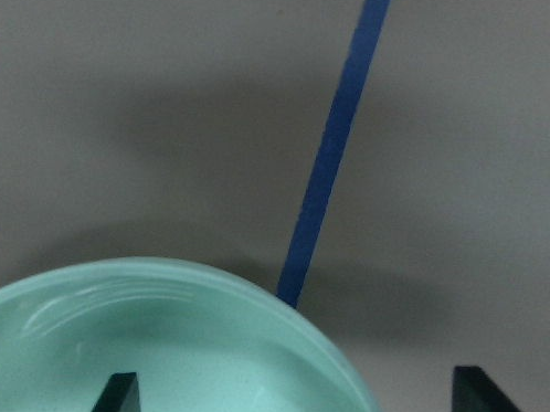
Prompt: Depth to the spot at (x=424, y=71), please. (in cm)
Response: It's about 18.7 centimeters away.

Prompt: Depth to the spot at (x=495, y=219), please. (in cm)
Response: 19.9 centimeters from the camera.

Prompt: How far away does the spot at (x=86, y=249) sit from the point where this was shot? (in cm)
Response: The spot at (x=86, y=249) sits about 19.0 centimeters away.

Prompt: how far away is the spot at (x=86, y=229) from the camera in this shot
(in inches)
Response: It's 7.4 inches away.

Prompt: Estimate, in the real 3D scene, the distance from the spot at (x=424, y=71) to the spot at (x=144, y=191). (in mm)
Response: It's about 111 millimeters.

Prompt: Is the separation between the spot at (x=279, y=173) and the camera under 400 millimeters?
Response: Yes

